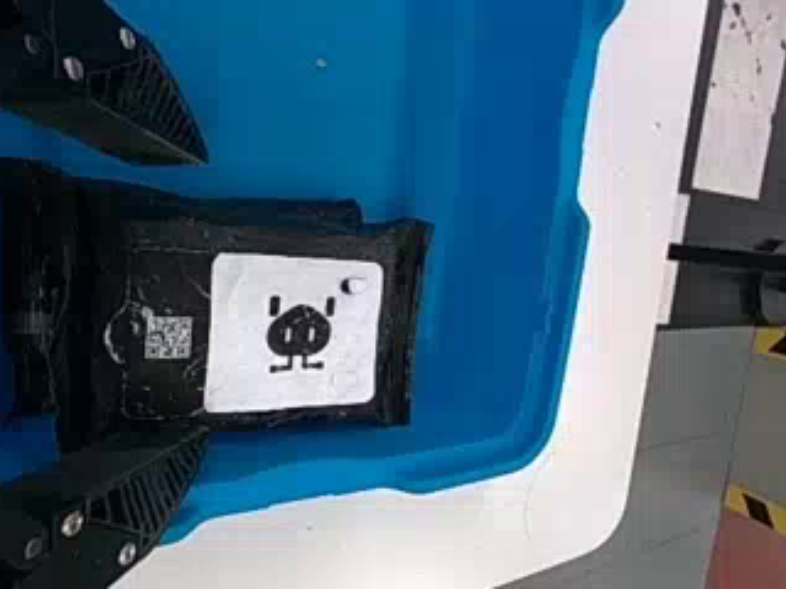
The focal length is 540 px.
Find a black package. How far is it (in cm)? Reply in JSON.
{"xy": [300, 276], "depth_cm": 18.8}
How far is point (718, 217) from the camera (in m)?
1.76
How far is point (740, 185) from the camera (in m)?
1.79
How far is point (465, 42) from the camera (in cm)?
26.8
